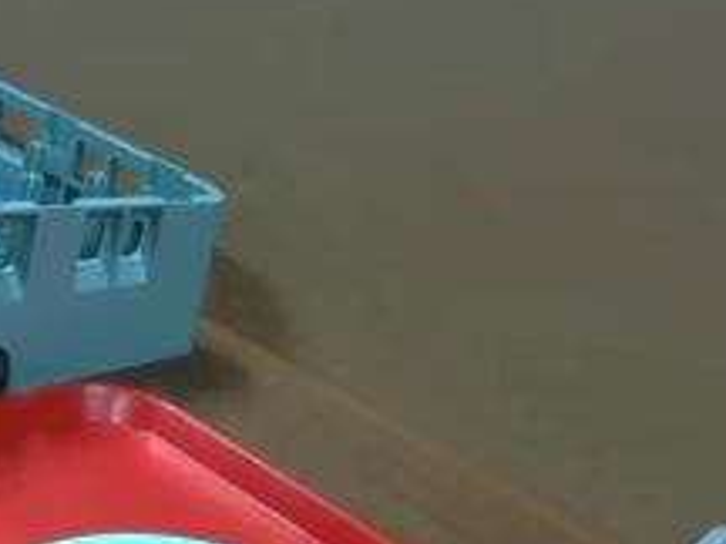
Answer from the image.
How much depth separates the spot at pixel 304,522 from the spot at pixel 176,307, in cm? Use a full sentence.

From the camera, the spot at pixel 176,307 is more distant than the spot at pixel 304,522 by 13.5 cm.

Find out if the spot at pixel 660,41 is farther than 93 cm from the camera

No.

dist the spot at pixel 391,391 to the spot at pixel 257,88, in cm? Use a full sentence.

A straight line from the spot at pixel 391,391 to the spot at pixel 257,88 would be 21.2 cm long.

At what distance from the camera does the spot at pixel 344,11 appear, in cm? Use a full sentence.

The range from the camera to the spot at pixel 344,11 is 68.1 cm.

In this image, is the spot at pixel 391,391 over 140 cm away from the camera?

No.

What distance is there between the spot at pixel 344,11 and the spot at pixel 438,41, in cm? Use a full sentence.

The 3D distance between the spot at pixel 344,11 and the spot at pixel 438,41 comes to 6.6 cm.

